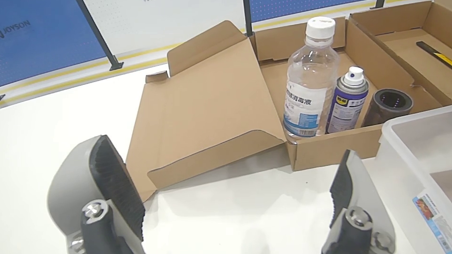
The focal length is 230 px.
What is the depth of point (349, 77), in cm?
29.5
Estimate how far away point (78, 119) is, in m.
0.503
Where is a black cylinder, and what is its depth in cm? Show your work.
Location: (388, 103)
Edges: (367, 111), (409, 96)
Size in the image = sqrt((409 - 367)^2 + (111 - 96)^2) = 45 px
Actual size: about 5.7 cm
Depth = focal length * actual size / size in the image = 230 * 5.7 / 45 = 29.1 cm
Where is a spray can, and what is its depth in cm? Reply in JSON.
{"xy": [352, 86], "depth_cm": 29.4}
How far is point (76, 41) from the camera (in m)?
2.224
